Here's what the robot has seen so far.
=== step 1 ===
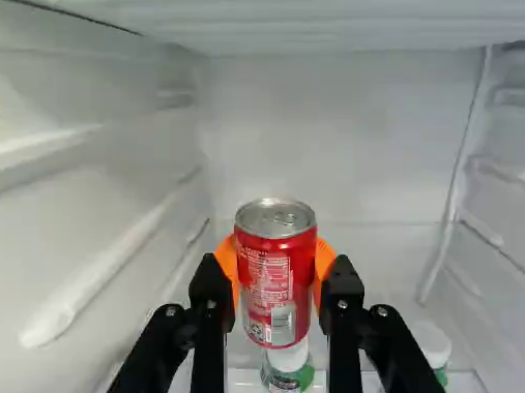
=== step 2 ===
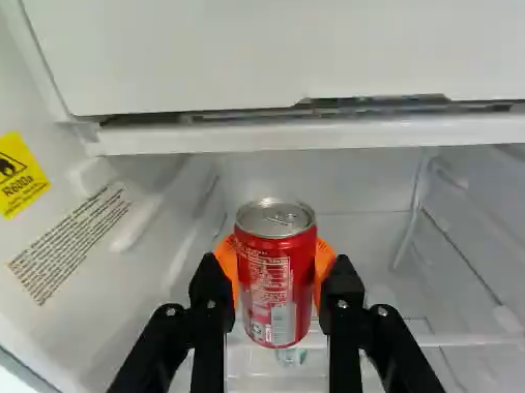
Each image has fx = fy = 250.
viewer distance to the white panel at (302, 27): 11.2cm.
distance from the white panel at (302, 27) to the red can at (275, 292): 15.0cm.
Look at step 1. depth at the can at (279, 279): 15.8cm.
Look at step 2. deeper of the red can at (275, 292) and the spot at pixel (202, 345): The red can at (275, 292).
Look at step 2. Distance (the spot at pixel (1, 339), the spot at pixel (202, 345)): 10.0cm.
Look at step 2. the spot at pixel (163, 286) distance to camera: 25.4cm.
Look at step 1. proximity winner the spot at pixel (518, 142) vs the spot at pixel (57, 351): The spot at pixel (57, 351).
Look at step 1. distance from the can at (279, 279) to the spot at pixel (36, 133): 15.4cm.
